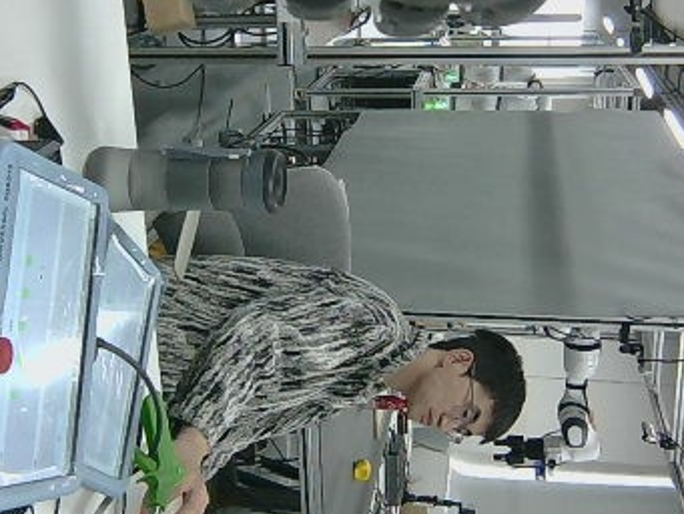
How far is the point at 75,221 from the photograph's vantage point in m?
0.864

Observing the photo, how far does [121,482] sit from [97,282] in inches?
9.58

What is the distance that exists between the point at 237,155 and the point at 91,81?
191 millimetres

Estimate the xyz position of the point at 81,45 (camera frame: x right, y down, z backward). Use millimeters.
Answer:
(-297, -241, -1040)

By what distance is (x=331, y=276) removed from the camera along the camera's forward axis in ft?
5.365

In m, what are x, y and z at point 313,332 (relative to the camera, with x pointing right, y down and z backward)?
(-0.047, 0.124, -1.543)

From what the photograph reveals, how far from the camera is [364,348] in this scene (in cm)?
158.4

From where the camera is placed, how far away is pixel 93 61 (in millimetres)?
1068

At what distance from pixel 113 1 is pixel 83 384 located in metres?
0.493

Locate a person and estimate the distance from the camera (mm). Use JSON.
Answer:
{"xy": [279, 352], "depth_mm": 1498}

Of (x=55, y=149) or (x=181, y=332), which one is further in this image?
(x=181, y=332)

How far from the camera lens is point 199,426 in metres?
1.386

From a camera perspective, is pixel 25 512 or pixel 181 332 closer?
pixel 25 512

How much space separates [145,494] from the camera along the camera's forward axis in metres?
1.247

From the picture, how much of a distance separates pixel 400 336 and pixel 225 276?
321 mm

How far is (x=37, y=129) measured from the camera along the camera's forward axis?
0.935 meters

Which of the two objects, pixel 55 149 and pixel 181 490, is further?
pixel 181 490

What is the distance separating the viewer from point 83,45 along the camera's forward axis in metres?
1.045
